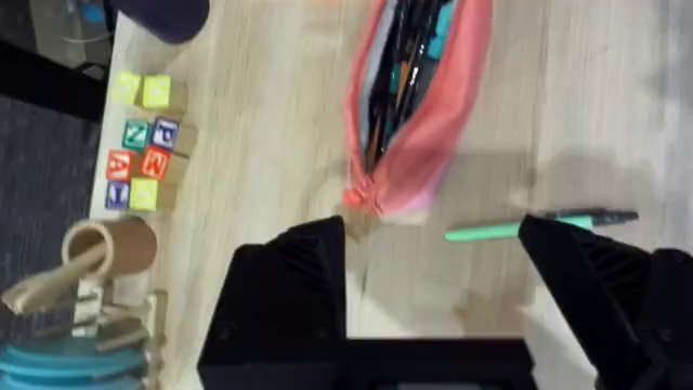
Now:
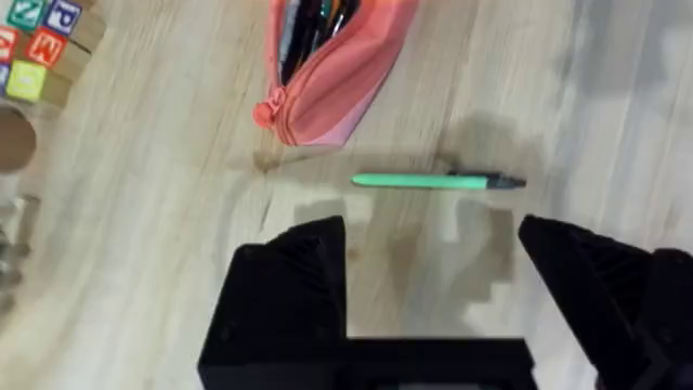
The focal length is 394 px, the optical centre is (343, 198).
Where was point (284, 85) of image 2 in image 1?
[369, 172]
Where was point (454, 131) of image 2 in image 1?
[544, 172]
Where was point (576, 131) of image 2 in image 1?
[687, 150]
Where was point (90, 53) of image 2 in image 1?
[188, 158]
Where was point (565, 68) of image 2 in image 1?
[661, 86]
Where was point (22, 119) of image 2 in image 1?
[143, 225]
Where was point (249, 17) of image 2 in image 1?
[320, 98]
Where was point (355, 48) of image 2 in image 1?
[433, 122]
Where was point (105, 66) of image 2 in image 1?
[202, 166]
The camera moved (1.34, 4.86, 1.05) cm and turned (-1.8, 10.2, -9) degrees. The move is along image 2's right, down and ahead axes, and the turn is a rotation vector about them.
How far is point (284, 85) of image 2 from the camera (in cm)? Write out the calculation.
Same point in image 1: (369, 172)
Lens distortion: small
Without the rotation = (369, 172) rotated by (1.8, -10.2, 9) degrees = (304, 158)
Disparity in y = 158 - 85 = 73 px
Pixels from centre = 158 - 198 = -40 px
Depth = (focal length * move down - pixels from centre * move ahead) / disparity = (394 * 4.86 - (-40) * 1.05) / 73 = (1914.84 - (-42)) / 73 = 1956.84 / 73 = 26.8 cm
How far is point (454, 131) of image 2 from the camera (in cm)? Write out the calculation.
Same point in image 1: (544, 172)
Lens distortion: small
Without the rotation = (544, 172) rotated by (1.8, -10.2, 9) degrees = (465, 186)
Disparity in y = 186 - 131 = 55 px
Pixels from centre = 186 - 198 = -12 px
Depth = (focal length * move down - pixels from centre * move ahead) / disparity = (394 * 4.86 - (-12) * 1.05) / 55 = (1914.84 - (-12.6)) / 55 = 1927.44 / 55 = 35.0 cm
